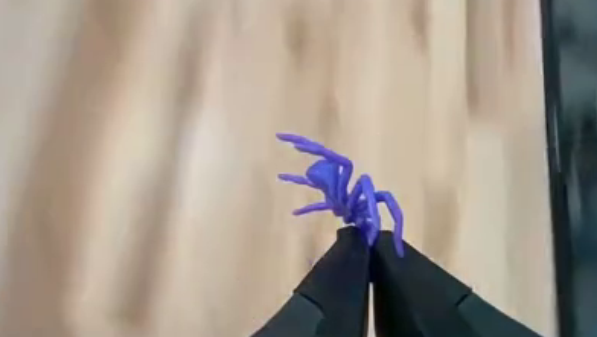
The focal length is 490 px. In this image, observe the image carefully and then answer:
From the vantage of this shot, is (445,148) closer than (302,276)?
No

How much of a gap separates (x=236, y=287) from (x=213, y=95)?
0.131 m

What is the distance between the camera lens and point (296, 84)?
372mm

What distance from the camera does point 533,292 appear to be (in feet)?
1.296

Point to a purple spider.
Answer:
(344, 189)

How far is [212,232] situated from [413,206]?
156 millimetres

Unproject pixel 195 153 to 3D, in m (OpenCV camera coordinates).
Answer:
(-0.067, -0.010, 0.329)

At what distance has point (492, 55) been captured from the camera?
18.12 inches

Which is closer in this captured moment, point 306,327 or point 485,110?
point 306,327

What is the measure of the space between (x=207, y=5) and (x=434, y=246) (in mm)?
248

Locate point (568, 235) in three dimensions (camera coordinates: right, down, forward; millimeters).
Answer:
(243, 60, 426)

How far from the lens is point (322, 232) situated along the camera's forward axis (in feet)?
1.129

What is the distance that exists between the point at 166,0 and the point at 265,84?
3.55 inches

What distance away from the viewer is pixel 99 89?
318 millimetres

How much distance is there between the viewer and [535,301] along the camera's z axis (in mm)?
393

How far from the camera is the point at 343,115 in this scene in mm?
379

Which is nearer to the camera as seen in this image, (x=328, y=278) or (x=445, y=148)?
(x=328, y=278)

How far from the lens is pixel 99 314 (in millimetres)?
281
